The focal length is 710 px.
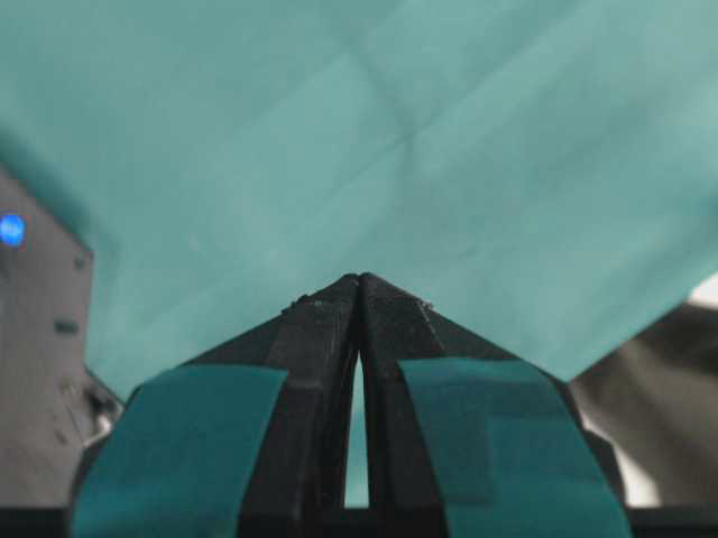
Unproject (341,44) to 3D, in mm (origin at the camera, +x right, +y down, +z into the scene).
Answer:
(-3, -121, 394)

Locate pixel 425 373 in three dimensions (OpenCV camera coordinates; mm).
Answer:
(11, 16, 101)

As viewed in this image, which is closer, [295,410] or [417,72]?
[295,410]

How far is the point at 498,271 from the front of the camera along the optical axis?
484 mm

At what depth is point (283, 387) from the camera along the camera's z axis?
0.096 m

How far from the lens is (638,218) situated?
498 millimetres

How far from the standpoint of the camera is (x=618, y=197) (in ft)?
1.597

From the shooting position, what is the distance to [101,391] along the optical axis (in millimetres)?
426

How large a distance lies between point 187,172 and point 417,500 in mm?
343

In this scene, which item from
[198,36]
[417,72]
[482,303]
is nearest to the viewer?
[198,36]

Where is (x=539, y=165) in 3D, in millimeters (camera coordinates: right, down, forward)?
(124, -63, 460)

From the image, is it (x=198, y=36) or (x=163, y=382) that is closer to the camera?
(x=163, y=382)

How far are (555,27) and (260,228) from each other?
213mm

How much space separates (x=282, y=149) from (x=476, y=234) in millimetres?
143

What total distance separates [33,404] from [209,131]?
0.186 meters

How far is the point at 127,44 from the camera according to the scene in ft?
1.191

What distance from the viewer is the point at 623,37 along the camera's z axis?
0.442m

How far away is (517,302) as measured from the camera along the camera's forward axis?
498 millimetres

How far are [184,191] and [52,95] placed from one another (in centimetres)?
8.4

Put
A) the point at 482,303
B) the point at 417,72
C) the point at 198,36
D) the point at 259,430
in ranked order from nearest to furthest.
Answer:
the point at 259,430, the point at 198,36, the point at 417,72, the point at 482,303

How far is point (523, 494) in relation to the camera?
0.254 feet

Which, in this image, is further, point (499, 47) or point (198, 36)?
point (499, 47)

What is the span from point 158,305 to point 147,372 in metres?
0.047
